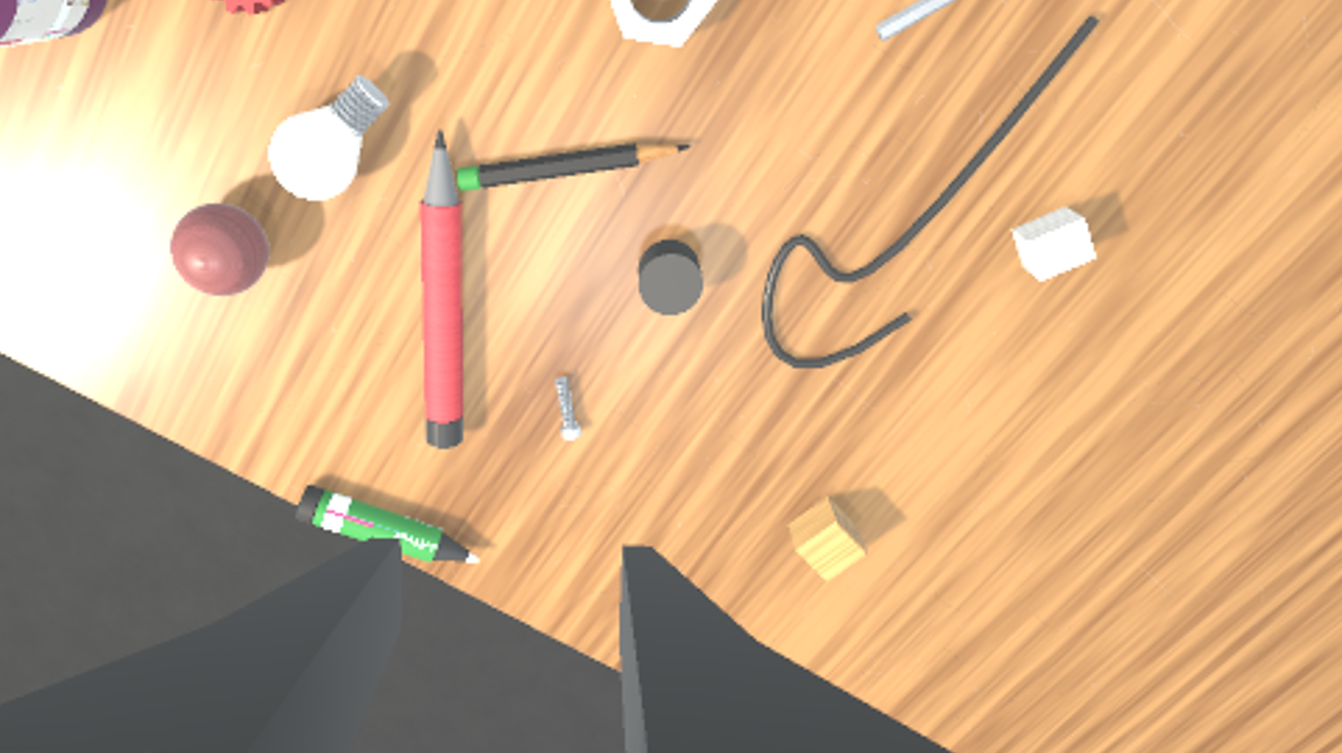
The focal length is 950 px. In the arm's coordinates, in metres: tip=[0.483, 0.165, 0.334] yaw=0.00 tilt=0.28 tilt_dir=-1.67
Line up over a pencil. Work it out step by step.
Pencil: pixel (562, 165)
Where the gripper would land: (587, 167)
Error right in the picture ~ -0.011 m
Error up in the picture ~ 0.000 m
Picture right, in the arm's axes = (cos(yaw), sin(yaw)) = (cos(0.00), sin(0.00)) = (1.000, 0.000)
Picture up, in the arm's axes = (-sin(yaw), cos(yaw)) = (0.000, 1.000)
Move = error right * picture right + error up * picture up = -0.011 * (1.000, 0.000) + 0.000 * (0.000, 1.000) = (-0.011, 0.000) m
Target = tip + move = (0.483, 0.165) + (-0.011, 0.000) = (0.472, 0.165) m
Distance to move = sqrt((-0.011)**2 + 0.000**2) = 0.011 m
Lined up before moving (within 0.02 m)? 0.011 < 0.02, so yes
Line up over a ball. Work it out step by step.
Ball: pixel (219, 249)
Where the gripper would land: (587, 167)
Error right in the picture ~ -0.150 m
Error up in the picture ~ -0.034 m
Picture right, in the arm's axes = (cos(yaw), sin(yaw)) = (cos(0.00), sin(0.00)) = (1.000, 0.000)
Picture up, in the arm's axes = (-sin(yaw), cos(yaw)) = (0.000, 1.000)
Move = error right * picture right + error up * picture up = -0.150 * (1.000, 0.000) + (-0.034) * (0.000, 1.000) = (-0.150, -0.034) m
Target = tip + move = (0.483, 0.165) + (-0.150, -0.034) = (0.333, 0.131) m
Distance to move = sqrt((-0.150)**2 + (-0.034)**2) = 0.154 m
Lined up before moving (within 0.02 m)? 0.154 >= 0.02, so no
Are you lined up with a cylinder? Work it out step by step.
Cylinder: pixel (671, 277)
Where the gripper would land: (587, 167)
Error right in the picture ~ 0.037 m
Error up in the picture ~ -0.043 m
Picture right, in the arm's axes = (cos(yaw), sin(yaw)) = (cos(0.00), sin(0.00)) = (1.000, 0.000)
Picture up, in the arm's axes = (-sin(yaw), cos(yaw)) = (0.000, 1.000)
Move = error right * picture right + error up * picture up = 0.037 * (1.000, 0.000) + (-0.043) * (0.000, 1.000) = (0.037, -0.043) m
Target = tip + move = (0.483, 0.165) + (0.037, -0.043) = (0.520, 0.122) m
Distance to move = sqrt(0.037**2 + (-0.043)**2) = 0.057 m
Lined up (within 0.02 m)? 0.057 >= 0.02, so no
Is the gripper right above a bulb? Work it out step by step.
Bulb: pixel (325, 143)
Where the gripper would land: (587, 167)
Error right in the picture ~ -0.104 m
Error up in the picture ~ 0.010 m
Picture right, in the arm's axes = (cos(yaw), sin(yaw)) = (cos(0.00), sin(0.00)) = (1.000, 0.000)
Picture up, in the arm's axes = (-sin(yaw), cos(yaw)) = (0.000, 1.000)
Move = error right * picture right + error up * picture up = -0.104 * (1.000, 0.000) + 0.010 * (0.000, 1.000) = (-0.104, 0.010) m
Target = tip + move = (0.483, 0.165) + (-0.104, 0.010) = (0.379, 0.175) m
Distance to move = sqrt((-0.104)**2 + 0.010**2) = 0.104 m
Lined up (within 0.02 m)? 0.104 >= 0.02, so no
